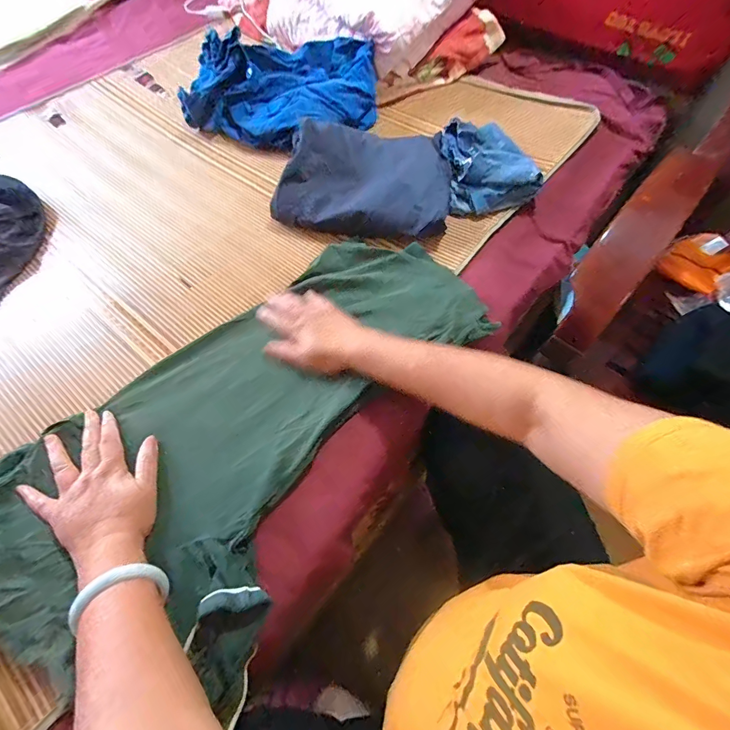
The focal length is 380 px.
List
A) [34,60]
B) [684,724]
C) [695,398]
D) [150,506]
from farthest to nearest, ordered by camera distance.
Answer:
[34,60] → [695,398] → [150,506] → [684,724]

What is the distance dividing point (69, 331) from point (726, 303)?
43.15 inches

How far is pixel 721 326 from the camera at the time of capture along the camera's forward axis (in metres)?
0.667

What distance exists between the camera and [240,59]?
747 mm

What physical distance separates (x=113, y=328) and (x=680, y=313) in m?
0.964

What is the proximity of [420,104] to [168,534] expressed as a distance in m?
0.945

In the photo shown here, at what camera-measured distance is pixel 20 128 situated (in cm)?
76.7

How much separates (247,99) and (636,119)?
0.771m

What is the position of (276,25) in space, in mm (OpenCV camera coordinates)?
(-210, -795, 885)

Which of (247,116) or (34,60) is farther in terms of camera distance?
(34,60)

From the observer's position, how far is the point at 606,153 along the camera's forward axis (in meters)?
0.794

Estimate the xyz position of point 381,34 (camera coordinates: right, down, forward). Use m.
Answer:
(0.031, -0.657, 0.756)

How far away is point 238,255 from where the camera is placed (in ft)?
2.015

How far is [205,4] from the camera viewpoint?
1031 millimetres

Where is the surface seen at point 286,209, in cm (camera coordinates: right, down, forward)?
(-12.9, -25.3, 61.6)

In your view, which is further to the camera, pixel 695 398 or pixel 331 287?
pixel 695 398

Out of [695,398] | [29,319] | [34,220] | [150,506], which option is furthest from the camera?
[695,398]

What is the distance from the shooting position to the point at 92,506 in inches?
14.94

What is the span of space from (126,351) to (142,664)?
0.382 metres

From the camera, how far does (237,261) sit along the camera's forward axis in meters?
0.607

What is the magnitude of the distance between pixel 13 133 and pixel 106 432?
75.8cm

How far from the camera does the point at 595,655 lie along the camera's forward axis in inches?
8.52
